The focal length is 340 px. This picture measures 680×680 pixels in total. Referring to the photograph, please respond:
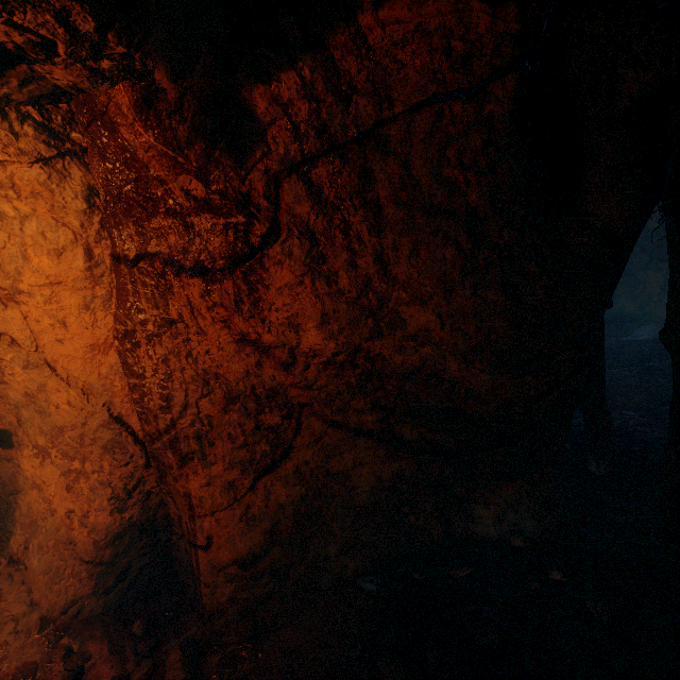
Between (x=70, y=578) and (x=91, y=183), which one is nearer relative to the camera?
(x=91, y=183)

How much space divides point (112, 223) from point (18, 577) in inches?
145

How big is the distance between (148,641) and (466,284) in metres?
4.22

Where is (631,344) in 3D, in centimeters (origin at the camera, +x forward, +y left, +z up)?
(778, -667, -11)

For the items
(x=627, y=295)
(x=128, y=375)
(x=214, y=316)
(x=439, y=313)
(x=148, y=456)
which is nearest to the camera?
(x=439, y=313)

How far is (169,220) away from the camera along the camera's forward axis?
2.57m

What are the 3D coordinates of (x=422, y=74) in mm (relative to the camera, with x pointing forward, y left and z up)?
(2002, -485, 1561)

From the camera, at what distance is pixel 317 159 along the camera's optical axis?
2436 mm

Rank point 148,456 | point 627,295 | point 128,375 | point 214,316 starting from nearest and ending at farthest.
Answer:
1. point 214,316
2. point 128,375
3. point 148,456
4. point 627,295

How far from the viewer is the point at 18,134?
2.31 meters

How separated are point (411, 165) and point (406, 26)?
73 centimetres

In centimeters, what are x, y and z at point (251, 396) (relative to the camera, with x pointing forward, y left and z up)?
(300, 78, -50)

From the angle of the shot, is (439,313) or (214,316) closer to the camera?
(439,313)

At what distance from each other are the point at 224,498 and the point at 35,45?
10.6 feet

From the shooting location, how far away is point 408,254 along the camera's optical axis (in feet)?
8.34

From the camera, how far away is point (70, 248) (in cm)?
280

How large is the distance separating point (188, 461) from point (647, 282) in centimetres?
1156

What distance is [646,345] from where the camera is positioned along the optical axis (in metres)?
7.59

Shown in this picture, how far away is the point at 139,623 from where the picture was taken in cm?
319

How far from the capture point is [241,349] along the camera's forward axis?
9.45 feet

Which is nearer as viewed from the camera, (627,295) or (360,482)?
(360,482)

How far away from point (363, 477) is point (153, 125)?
10.5 feet

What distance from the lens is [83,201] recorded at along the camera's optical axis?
2.68 m
